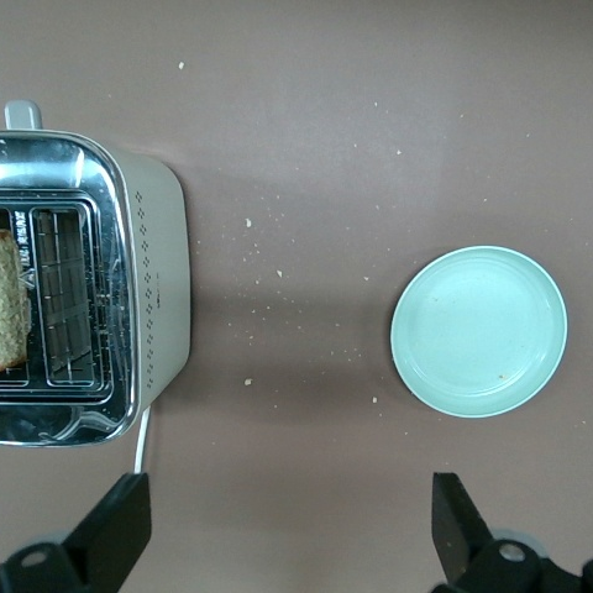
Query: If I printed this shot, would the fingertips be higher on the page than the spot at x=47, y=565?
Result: Yep.
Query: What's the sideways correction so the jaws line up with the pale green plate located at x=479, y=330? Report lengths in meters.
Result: Best guess: 0.19m to the right.
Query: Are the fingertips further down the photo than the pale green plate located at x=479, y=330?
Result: Yep.
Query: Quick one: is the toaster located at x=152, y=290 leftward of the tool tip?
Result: yep
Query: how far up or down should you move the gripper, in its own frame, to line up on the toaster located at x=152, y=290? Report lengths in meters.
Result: It's 0.05m up in the gripper's frame.
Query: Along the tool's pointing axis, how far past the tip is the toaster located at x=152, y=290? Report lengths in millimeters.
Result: About 248mm, forward only.
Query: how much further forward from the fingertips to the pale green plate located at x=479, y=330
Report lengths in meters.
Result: About 0.39m.
